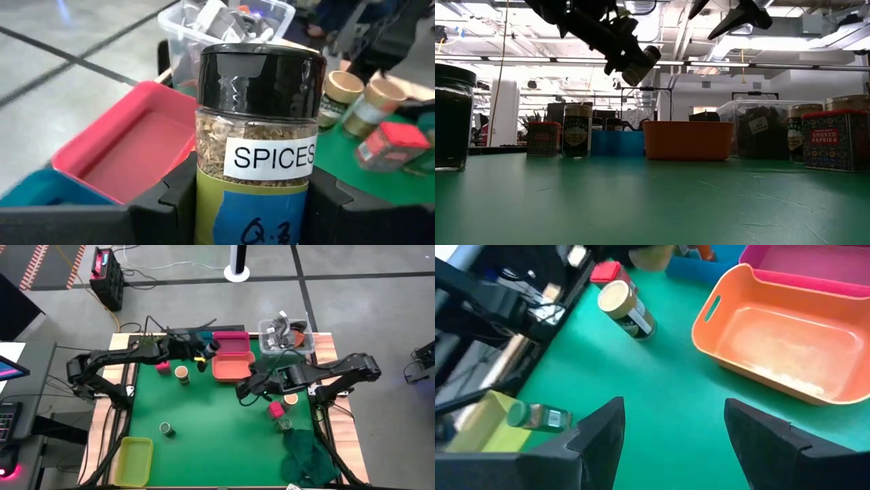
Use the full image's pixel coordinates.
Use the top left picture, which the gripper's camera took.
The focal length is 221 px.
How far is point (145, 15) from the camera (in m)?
2.521
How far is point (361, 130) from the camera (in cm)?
41.2
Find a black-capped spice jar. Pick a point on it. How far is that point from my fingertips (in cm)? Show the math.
Where the fingertips would meet: pixel (239, 163), depth ≈ 11.0 cm
Black-capped spice jar: pixel (257, 136), depth ≈ 6.5 cm
Forward = object depth - fingertip depth = 6.5 - 11.0 = -4.5 cm
Right of the fingertips ≈ 0.1 cm
Down from the fingertips ≈ -1.6 cm
Straight-line distance = sqrt(forward^2 + right^2 + down^2) = sqrt((-4.5)^2 + 0.1^2 + (-1.6)^2) = 4.8 cm
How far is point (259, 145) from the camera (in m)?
0.065
